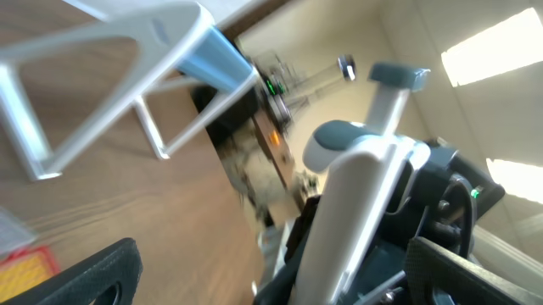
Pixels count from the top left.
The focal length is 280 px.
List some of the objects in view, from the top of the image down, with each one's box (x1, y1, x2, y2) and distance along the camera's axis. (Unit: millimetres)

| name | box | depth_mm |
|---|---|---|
| white plastic stool | [0, 2, 258, 180] | 298 |
| red and yellow box | [0, 247, 59, 302] | 234 |

